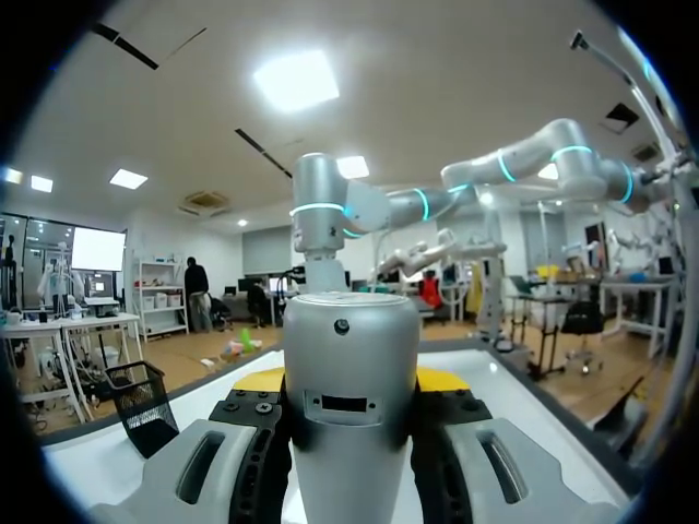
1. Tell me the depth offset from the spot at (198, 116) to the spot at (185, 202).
~1.91m
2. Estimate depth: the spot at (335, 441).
~0.07m
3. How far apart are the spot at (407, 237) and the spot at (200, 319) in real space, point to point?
~4.98m
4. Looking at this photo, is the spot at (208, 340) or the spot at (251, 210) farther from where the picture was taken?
The spot at (251, 210)
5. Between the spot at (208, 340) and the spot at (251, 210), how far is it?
~2.76m
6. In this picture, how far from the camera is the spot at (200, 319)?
~4.10m
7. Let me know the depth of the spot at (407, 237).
~5.16m
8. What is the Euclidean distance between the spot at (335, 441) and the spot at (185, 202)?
~4.89m
